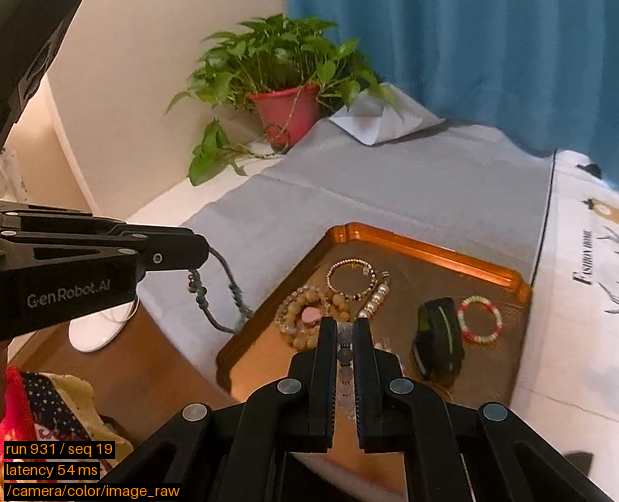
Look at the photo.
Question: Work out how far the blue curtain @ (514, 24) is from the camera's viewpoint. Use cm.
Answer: About 37 cm.

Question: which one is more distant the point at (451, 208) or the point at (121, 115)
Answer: The point at (121, 115).

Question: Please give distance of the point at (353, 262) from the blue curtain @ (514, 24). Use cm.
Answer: About 58 cm.

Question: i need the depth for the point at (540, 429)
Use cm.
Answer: About 17 cm.

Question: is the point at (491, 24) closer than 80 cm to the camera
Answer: Yes.

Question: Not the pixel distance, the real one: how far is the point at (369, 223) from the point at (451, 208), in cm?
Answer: About 13 cm.

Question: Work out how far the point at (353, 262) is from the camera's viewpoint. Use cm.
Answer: About 36 cm.

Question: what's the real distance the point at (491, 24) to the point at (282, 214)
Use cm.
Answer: About 58 cm.

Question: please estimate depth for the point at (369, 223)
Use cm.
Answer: About 41 cm.

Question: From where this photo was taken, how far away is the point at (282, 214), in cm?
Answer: About 47 cm.

